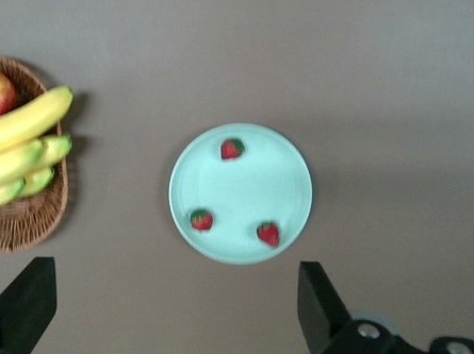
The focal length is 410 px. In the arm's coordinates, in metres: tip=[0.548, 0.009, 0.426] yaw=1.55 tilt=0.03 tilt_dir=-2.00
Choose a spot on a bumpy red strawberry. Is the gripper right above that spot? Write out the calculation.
Bumpy red strawberry: at (232, 146)
Where the gripper would land: (204, 150)
Error right in the picture ≈ 0.039 m
Error up in the picture ≈ 0.008 m
Picture right, in the arm's axes = (cos(yaw), sin(yaw)) = (cos(1.55), sin(1.55)) = (0.021, 1.000)
Picture up, in the arm's axes = (-sin(yaw), cos(yaw)) = (-1.000, 0.021)
Move = error right × picture right + error up × picture up = 0.039 × (0.021, 1.000) + 0.008 × (-1.000, 0.021) = (-0.007, 0.039) m
Goal = tip + move = (0.548, 0.009) + (-0.007, 0.039) = (0.541, 0.048) m
Distance to move = √((-0.007)² + 0.039²) = 0.040 m
Lined up (within 0.02 m)? 0.040 ≥ 0.02, so no
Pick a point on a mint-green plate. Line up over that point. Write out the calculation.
Mint-green plate: at (254, 188)
Where the gripper would land: (204, 150)
Error right in the picture ≈ 0.070 m
Error up in the picture ≈ -0.058 m
Picture right, in the arm's axes = (cos(yaw), sin(yaw)) = (cos(1.55), sin(1.55)) = (0.021, 1.000)
Picture up, in the arm's axes = (-sin(yaw), cos(yaw)) = (-1.000, 0.021)
Move = error right × picture right + error up × picture up = 0.070 × (0.021, 1.000) + (-0.058) × (-1.000, 0.021) = (0.059, 0.069) m
Goal = tip + move = (0.548, 0.009) + (0.059, 0.069) = (0.607, 0.078) m
Distance to move = √(0.059² + 0.069²) = 0.091 m
Lined up before moving (within 0.02 m)? 0.091 ≥ 0.02, so no
